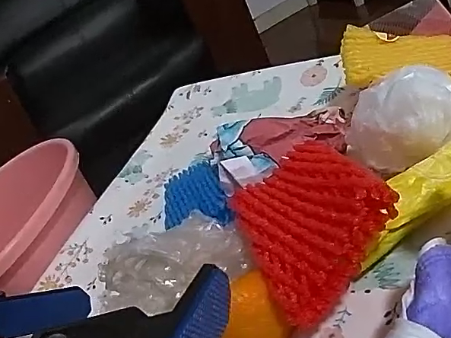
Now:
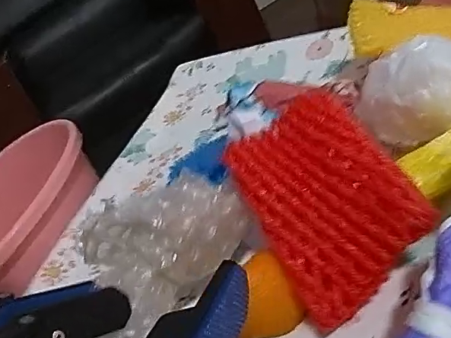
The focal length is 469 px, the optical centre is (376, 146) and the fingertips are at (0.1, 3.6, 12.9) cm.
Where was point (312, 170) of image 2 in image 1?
[301, 196]
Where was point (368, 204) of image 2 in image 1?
[353, 228]
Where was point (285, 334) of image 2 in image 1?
out of view
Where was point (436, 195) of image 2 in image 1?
[420, 219]
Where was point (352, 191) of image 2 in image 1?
[338, 215]
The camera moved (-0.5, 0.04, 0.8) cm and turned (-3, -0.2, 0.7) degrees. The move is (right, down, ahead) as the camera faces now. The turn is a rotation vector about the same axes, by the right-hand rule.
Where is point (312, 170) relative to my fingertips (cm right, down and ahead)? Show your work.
Match in image 1: (301, 196)
Lens distortion: small
Corrected for the turn = (301, 196) rotated by (3, 0.2, -0.7) degrees = (303, 172)
Parallax in x = 303 - 312 = -9 px, too small to triangulate
Depth: about 19.8 cm
Right of the camera = (x - centre x) * depth / focal length = (312 - 376) * 19.8 / 469 = -2.7 cm
Down from the camera = (y - centre y) * depth / focal length = (170 - 146) * 19.8 / 469 = 1.0 cm
From the fingertips = (right, down, depth) - fingertips = (-2.7, 1.0, 19.8) - (0.1, 3.6, 12.9) = (-2.8, -2.6, 6.9) cm
If I closed now, would that point be between the fingertips? no
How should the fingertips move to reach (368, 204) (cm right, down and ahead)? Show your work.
Match in image 1: (353, 228)
Lens distortion: small
Corrected for the turn = (353, 228) rotated by (3, 0.2, -0.7) degrees = (356, 203)
Parallax in x = 356 - 368 = -12 px
Pixels from centre = 356 - 376 = -20 px
Depth = (focal length * move right - pixels from centre * move ahead) / parallax = (469 * (-0.5) - (-20) * 0.8) / (-12) = (-234.5 - (-16)) / (-12) = -218.5 / (-12) = 18.2 cm
Right of the camera = (x - centre x) * depth / focal length = (368 - 376) * 18.2 / 469 = -0.3 cm
Down from the camera = (y - centre y) * depth / focal length = (204 - 146) * 18.2 / 469 = 2.3 cm
From the fingertips = (right, down, depth) - fingertips = (-0.3, 2.3, 18.2) - (0.1, 3.6, 12.9) = (-0.4, -1.3, 5.3) cm
If I closed now, would that point be between the fingertips? no
